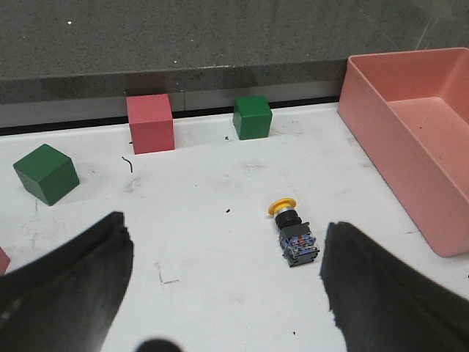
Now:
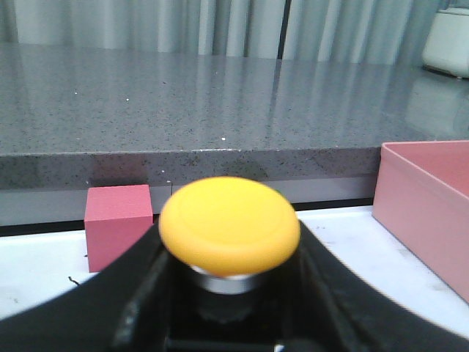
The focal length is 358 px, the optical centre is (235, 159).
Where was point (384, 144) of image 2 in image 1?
[350, 57]
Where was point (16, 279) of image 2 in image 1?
[90, 158]
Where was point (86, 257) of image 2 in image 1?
[131, 143]
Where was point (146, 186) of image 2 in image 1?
[166, 95]
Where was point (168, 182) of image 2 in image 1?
[182, 91]
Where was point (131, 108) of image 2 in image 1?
[147, 22]
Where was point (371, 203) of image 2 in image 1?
[338, 101]
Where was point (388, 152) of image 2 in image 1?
[351, 65]
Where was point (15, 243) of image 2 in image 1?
[82, 133]
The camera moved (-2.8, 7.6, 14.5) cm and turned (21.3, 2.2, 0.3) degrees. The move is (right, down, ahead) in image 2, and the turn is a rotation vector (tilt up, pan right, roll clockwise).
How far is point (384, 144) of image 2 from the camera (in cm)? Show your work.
Same point in image 1: (350, 57)
Lens distortion: small
Corrected for the turn = (350, 57) rotated by (-21.3, -2.2, -0.3) degrees = (331, 193)
Shift in x = 331 − 384 = -53 px
Pixels from centre = 331 − 235 = 96 px
Depth = (focal length × move right − pixels from centre × move ahead) / shift = (358 × (-2.8) − 96 × 14.5) / (-53) = (-1002.4 − 1392) / (-53) = -2394.4 / (-53) = 45.2 cm
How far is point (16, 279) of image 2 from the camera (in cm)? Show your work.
Same point in image 1: (90, 158)
Lens distortion: small
Corrected for the turn = (90, 158) rotated by (-21.3, -2.2, -0.3) degrees = (63, 300)
Shift in x = 63 − 16 = 47 px
Pixels from centre = 63 − 235 = -172 px
Depth = (focal length × move right − pixels from centre × move ahead) / shift = (358 × (-2.8) − (-172) × 14.5) / 47 = (-1002.4 − (-2494)) / 47 = 1491.6 / 47 = 31.7 cm
